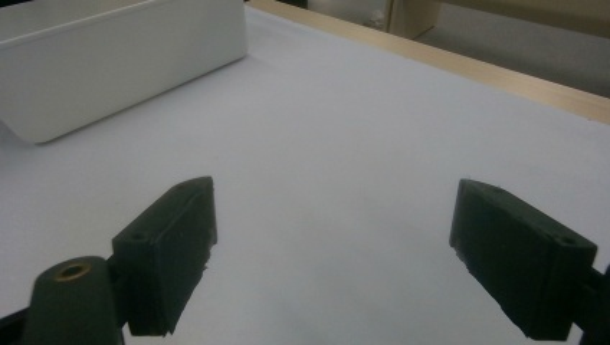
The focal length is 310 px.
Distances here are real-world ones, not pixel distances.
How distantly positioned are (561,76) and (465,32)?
0.66m

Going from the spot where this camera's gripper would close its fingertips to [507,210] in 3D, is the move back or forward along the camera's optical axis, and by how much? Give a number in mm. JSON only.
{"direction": "back", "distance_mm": 37}

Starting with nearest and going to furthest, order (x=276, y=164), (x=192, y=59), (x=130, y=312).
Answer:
(x=130, y=312), (x=276, y=164), (x=192, y=59)

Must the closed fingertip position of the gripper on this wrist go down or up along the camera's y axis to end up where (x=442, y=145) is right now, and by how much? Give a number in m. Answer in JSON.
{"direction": "up", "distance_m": 0.030}

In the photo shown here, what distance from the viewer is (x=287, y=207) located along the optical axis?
238mm

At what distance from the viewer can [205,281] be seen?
0.656 ft

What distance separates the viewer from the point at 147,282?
66mm

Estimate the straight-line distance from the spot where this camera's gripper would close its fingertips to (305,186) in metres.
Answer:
0.14

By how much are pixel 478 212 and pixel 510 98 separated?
12.20 inches

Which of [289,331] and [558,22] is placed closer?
[289,331]

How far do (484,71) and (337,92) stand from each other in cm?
21.2

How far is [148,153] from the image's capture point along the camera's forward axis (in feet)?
0.94

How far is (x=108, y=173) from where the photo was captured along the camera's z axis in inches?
10.66

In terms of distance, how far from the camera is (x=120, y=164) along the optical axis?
278mm

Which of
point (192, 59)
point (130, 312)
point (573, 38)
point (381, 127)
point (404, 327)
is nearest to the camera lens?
point (130, 312)

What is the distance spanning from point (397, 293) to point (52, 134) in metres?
0.33

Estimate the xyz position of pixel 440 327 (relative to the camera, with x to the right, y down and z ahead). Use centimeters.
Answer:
(7.6, 8.7, 17.4)

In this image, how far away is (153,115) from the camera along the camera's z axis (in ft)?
1.07

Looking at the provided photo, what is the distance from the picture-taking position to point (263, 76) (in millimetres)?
374

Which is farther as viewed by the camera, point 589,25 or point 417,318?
point 589,25

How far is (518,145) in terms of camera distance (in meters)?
0.28

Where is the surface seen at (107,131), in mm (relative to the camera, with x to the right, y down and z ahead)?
(-197, -41, 310)

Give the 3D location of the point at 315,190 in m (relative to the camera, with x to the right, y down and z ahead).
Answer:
(0.009, 0.014, 0.249)

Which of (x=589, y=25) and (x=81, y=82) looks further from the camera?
(x=589, y=25)

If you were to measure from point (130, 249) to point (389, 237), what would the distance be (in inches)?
7.17

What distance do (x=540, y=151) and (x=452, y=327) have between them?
0.19 metres

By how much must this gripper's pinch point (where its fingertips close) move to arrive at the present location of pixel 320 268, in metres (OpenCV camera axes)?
(0.001, 0.056, 0.091)
